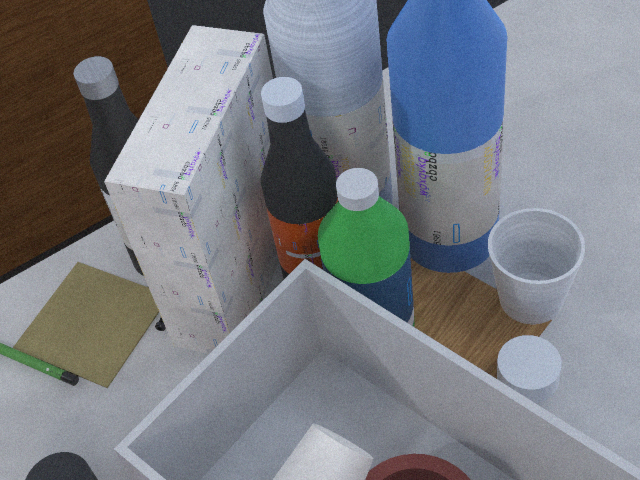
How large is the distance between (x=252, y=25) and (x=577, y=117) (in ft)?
5.629

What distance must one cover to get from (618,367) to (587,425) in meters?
0.060

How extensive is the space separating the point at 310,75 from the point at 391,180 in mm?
216

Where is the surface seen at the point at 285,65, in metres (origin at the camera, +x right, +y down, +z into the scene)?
(-0.027, -0.136, 0.783)

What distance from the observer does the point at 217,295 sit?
78.3 cm

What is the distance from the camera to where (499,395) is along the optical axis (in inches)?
26.95

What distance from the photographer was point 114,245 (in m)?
0.955

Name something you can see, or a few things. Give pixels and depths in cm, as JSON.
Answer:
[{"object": "tile", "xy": [90, 324], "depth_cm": 89.9}]

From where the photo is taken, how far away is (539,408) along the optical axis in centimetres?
66.9

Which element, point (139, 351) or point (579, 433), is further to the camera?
point (139, 351)

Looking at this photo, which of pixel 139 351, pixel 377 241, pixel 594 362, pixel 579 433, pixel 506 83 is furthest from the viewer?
pixel 506 83

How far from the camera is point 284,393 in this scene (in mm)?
832

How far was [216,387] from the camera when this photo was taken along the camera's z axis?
0.742 m

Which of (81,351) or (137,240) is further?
(81,351)

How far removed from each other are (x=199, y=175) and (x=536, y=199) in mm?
364

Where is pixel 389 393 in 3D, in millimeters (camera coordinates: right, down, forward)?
(57, 125, 817)

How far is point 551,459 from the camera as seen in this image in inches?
27.42

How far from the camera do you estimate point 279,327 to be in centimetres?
77.4
